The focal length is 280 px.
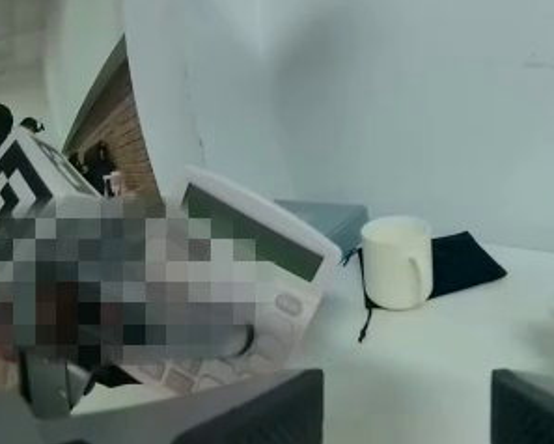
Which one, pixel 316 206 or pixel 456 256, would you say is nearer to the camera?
pixel 456 256

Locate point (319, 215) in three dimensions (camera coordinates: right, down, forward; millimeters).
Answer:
(75, -12, 508)

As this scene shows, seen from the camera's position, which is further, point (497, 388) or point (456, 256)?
point (456, 256)

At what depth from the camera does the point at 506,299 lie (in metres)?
0.25

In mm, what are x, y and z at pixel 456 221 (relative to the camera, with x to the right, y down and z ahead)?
(316, -3, 435)

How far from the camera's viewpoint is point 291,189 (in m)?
0.75

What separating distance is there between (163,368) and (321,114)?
54.5 cm

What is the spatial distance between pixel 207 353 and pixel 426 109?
0.46 metres

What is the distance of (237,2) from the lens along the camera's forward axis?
59.0 cm

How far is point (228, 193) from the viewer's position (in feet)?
0.57

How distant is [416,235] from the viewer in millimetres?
295

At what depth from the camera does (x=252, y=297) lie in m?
0.17

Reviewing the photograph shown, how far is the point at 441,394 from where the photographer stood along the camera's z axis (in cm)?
19.5

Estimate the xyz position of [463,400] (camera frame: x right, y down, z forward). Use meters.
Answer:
(0.147, 0.160, 0.180)

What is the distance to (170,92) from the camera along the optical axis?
0.65 metres

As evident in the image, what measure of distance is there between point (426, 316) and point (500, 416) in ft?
0.82

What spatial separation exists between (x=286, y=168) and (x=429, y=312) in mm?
536

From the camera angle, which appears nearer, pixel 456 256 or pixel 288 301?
pixel 288 301

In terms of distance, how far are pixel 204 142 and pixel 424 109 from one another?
440mm

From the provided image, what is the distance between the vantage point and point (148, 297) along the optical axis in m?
0.16

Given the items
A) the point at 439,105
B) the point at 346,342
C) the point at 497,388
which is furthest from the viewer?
the point at 439,105

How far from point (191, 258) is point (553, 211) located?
0.48 m

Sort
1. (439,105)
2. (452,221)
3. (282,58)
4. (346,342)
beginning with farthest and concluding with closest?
(282,58)
(452,221)
(439,105)
(346,342)
